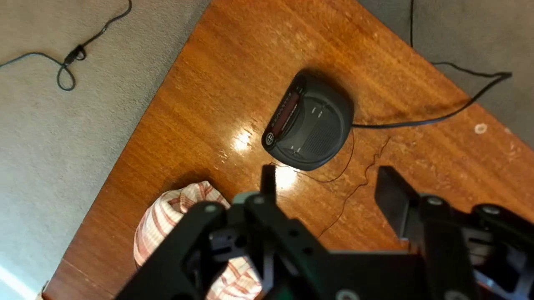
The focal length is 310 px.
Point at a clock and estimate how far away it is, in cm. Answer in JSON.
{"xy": [314, 125], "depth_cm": 42.3}
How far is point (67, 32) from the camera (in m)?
1.366
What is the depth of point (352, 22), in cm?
41.4
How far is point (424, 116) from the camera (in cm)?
43.7
